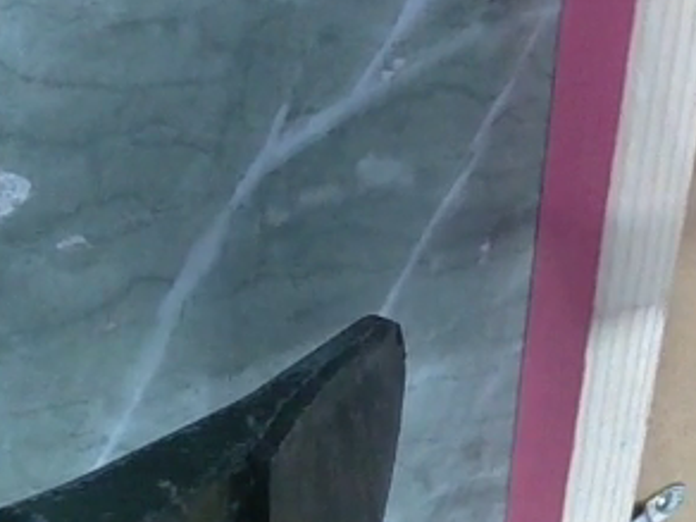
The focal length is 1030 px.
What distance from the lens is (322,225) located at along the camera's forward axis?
15.3cm

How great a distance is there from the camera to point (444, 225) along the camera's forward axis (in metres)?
0.160

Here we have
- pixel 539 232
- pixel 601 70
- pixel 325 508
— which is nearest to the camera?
pixel 325 508

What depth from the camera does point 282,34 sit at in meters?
0.138

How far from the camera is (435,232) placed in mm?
160

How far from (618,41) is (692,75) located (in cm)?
1.2

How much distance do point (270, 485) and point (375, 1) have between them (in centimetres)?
7.1

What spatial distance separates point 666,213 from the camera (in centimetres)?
14.9

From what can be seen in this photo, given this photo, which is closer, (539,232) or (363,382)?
(363,382)

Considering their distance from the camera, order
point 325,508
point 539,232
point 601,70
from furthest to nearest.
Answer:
point 539,232 > point 601,70 > point 325,508

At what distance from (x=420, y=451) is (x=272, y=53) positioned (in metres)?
0.077

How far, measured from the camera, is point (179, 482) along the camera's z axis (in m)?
0.092

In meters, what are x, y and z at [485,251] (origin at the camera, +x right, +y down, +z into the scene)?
(0.022, -0.002, 0.165)

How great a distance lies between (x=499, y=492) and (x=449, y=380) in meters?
0.031

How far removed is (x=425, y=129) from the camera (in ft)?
0.494

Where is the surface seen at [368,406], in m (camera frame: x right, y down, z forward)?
(0.003, 0.018, 0.130)

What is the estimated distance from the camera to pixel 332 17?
13.8 cm

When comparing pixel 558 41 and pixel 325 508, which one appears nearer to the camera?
pixel 325 508

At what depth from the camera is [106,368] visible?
154mm

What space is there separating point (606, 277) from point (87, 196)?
72 millimetres

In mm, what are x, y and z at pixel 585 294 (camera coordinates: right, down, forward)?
(36, 5, 155)

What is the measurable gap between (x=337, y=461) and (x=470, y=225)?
0.056 meters
